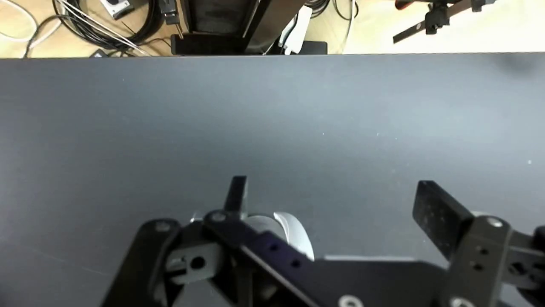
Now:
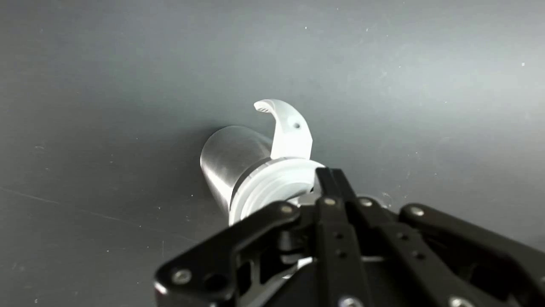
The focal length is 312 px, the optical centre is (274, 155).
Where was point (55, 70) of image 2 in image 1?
[119, 169]
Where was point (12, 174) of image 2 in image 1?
[75, 251]
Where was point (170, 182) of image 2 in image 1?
hidden
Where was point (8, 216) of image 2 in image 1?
[67, 285]
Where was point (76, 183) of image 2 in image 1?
[123, 260]
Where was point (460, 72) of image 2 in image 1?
[467, 169]
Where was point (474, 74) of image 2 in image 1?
[480, 170]
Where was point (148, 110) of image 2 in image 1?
[187, 201]
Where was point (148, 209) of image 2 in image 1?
hidden
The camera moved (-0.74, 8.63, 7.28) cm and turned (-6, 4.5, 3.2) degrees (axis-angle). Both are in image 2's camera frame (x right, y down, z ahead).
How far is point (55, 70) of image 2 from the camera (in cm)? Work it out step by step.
Match in image 1: (119, 169)
Lens distortion: small
Without the rotation = (119, 169) rotated by (6, -4.5, -3.2) degrees = (87, 146)
Parallax in y = 146 - 70 = 76 px
Pixels from centre = 146 - 155 = -9 px
Depth = (focal length * move down - pixels from centre * move ahead) / parallax = (312 * 8.63 - (-9) * 7.28) / 76 = (2692.56 - (-65.52)) / 76 = 2758.08 / 76 = 36.3 cm
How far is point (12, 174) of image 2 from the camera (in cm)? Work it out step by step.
Match in image 1: (75, 251)
Lens distortion: small
Without the rotation = (75, 251) rotated by (6, -4.5, -3.2) degrees = (50, 232)
Parallax in y = 232 - 174 = 58 px
Pixels from centre = 232 - 155 = 77 px
Depth = (focal length * move down - pixels from centre * move ahead) / parallax = (312 * 8.63 - 77 * 7.28) / 58 = (2692.56 - 560.56) / 58 = 2132 / 58 = 36.8 cm
